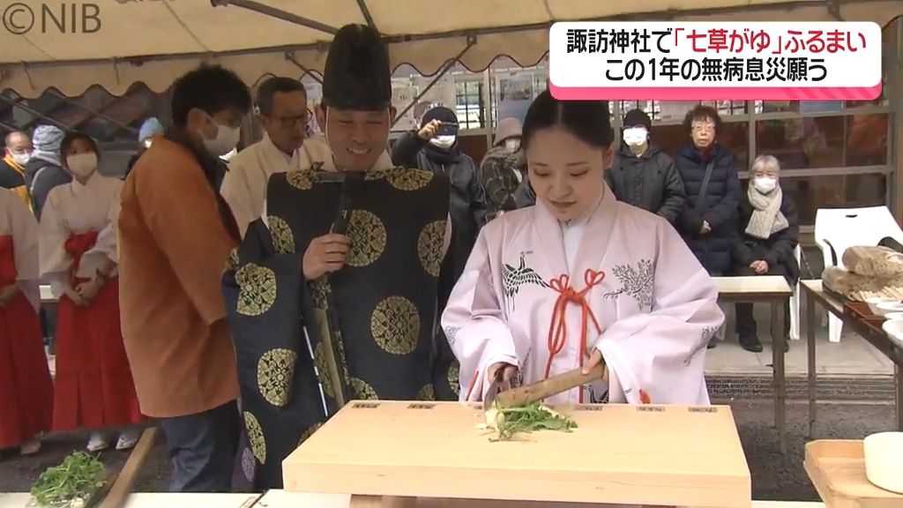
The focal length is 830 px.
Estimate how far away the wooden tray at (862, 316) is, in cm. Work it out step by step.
Edge pixels: (847, 301), (881, 328)
Actual span ≈ 14.7 cm
Apparent span = √((881 − 847)² + (328 − 301)²) = 43 px
Depth = focal length × actual span ÷ apparent span = 830 × 14.7 ÷ 43 = 283.7 cm
